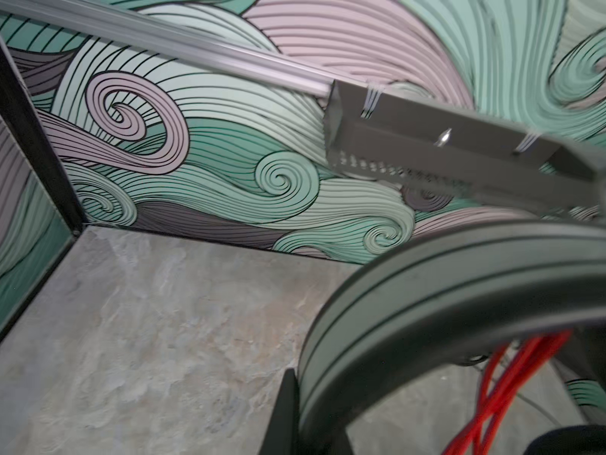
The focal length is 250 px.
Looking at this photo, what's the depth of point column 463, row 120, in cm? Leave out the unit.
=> 40.9
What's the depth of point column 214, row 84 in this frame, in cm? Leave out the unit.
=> 41.6
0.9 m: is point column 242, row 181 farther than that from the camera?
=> No
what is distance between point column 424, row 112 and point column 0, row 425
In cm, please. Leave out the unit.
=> 74.0
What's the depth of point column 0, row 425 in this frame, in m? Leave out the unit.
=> 0.340
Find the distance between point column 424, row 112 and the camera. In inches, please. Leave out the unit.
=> 15.7
